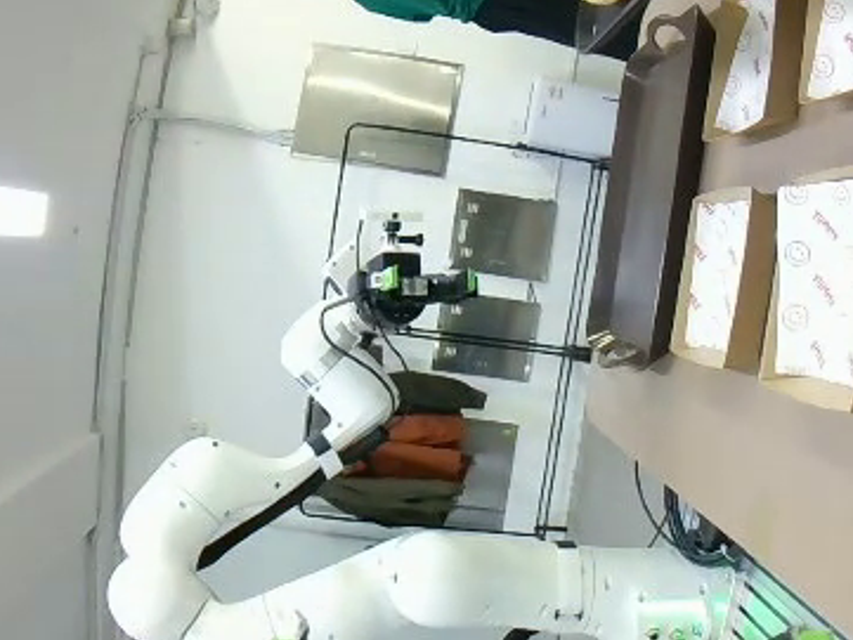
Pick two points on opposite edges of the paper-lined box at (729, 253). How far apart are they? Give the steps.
Actual size ≈ 14.8 cm
Edge pixels: (713, 367), (739, 189)
Size in pixels = √((739 - 713)² + (367 - 189)²) = 180 px
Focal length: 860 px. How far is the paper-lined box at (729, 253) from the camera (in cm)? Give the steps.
Distance = focal length × actual size / size in pixels = 860 × 14.8 / 180 = 70.7 cm
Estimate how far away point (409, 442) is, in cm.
440.1
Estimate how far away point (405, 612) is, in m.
0.935
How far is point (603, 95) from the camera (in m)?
4.326
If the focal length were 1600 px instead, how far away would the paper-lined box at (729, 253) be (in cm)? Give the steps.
Distance = focal length × actual size / size in pixels = 1600 × 14.8 / 180 = 131.6 cm
